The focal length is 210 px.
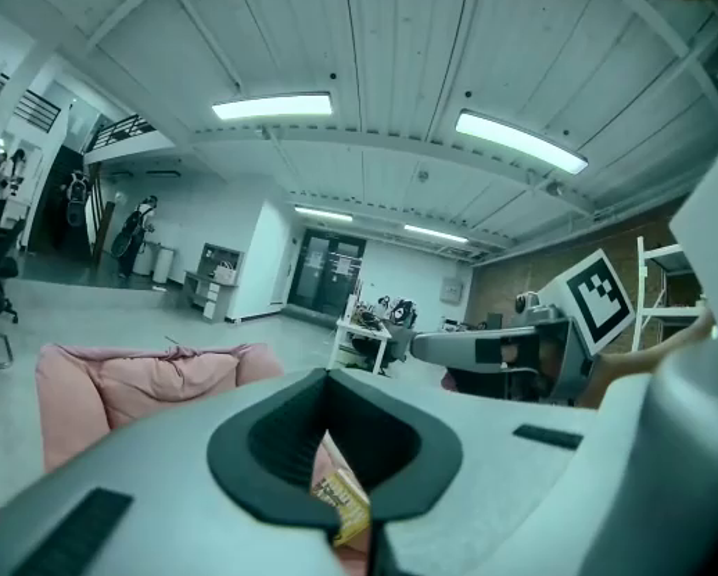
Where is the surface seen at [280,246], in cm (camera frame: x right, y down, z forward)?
(-174.5, -92.8, 439.3)

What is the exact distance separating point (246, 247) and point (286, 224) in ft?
4.495

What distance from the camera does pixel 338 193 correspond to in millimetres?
3765

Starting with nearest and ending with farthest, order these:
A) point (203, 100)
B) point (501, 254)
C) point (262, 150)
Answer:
point (203, 100)
point (262, 150)
point (501, 254)

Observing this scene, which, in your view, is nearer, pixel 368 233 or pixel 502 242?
pixel 502 242

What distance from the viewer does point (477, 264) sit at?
16.535 feet

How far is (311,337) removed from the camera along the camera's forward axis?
4073mm

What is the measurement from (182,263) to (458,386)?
4604 millimetres

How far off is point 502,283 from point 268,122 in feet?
16.616

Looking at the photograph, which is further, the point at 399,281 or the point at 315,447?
the point at 399,281

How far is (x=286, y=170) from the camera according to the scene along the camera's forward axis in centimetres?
311.0

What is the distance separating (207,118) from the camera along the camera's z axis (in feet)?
5.903

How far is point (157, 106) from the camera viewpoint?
131.8cm

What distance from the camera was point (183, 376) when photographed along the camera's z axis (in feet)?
1.242

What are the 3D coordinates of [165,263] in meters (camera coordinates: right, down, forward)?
(-3.644, -0.412, 2.953)

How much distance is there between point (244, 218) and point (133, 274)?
2.511 m

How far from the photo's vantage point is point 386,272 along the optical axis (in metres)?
5.088

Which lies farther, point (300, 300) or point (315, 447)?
point (300, 300)

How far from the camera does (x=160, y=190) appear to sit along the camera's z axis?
10.049 ft

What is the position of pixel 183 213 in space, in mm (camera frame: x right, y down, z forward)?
(-3489, -1476, 3147)

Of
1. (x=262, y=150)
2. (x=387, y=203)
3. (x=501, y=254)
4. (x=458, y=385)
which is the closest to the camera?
(x=458, y=385)

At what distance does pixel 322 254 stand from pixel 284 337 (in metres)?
2.303

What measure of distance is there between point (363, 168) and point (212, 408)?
3.262 m
